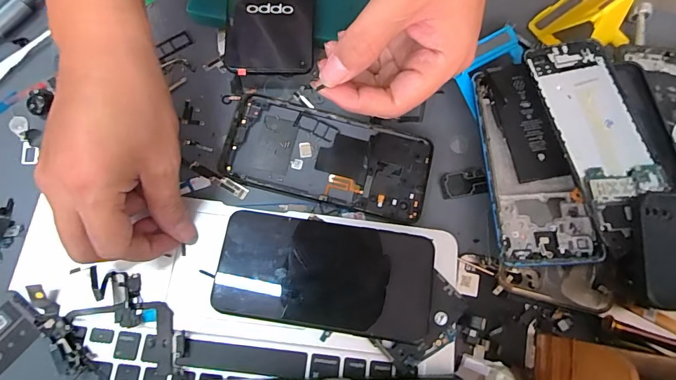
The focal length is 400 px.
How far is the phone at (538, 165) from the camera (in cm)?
31.9
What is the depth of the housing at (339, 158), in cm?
33.2
